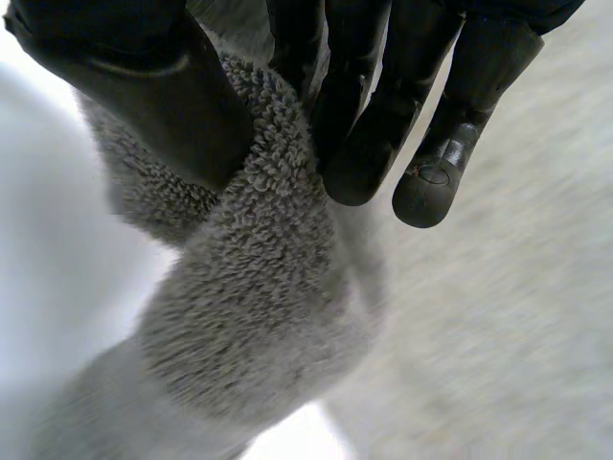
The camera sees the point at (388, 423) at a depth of 591 mm.
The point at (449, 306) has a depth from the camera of 588 mm.
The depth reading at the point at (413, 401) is 585 mm.
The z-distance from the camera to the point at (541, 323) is 550 mm.
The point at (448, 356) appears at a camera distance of 579 mm.
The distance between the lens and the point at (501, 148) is 597 mm.
